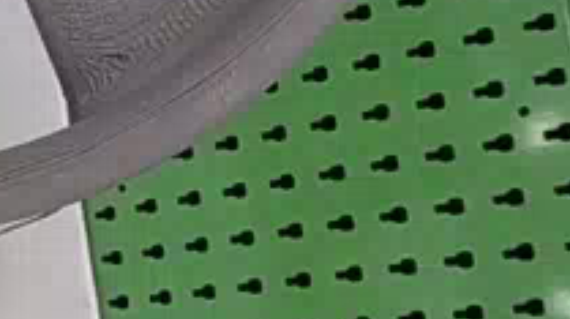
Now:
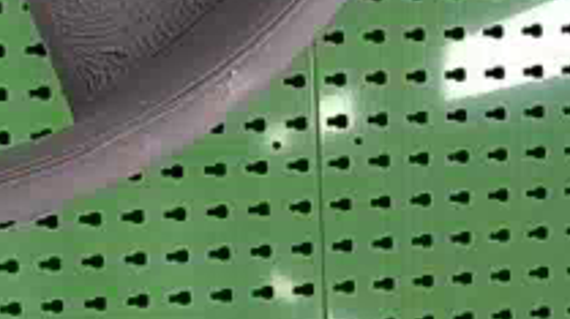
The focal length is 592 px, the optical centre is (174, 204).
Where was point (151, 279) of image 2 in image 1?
[372, 298]
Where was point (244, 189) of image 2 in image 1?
[483, 174]
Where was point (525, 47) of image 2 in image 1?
out of view
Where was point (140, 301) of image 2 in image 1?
out of view
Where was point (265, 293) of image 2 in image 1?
[534, 309]
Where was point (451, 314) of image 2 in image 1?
out of view
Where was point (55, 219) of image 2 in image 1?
[250, 235]
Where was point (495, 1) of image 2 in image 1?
out of view
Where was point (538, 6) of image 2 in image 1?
out of view
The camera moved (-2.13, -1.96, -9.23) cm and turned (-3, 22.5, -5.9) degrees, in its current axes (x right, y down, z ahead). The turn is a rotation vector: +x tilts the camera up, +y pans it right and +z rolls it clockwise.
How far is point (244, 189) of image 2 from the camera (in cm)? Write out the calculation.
Same point in image 1: (483, 174)
Lens distortion: small
Corrected for the turn = (483, 174) rotated by (3, -22.5, 5.9) degrees = (230, 165)
Disparity in y = 165 − 189 = -24 px
Pixels from centre = 165 − 204 = -39 px
Depth = (focal length × move down − pixels from centre × move ahead) / disparity = (592 × (-1.96) − (-39) × (-9.23)) / (-24) = (-1160.32 − 359.97) / (-24) = -1520.29 / (-24) = 63.3 cm
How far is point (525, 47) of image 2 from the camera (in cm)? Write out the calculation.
Same point in image 1: out of view, so can't triangulate
Depth by eye ≈ 64.3 cm
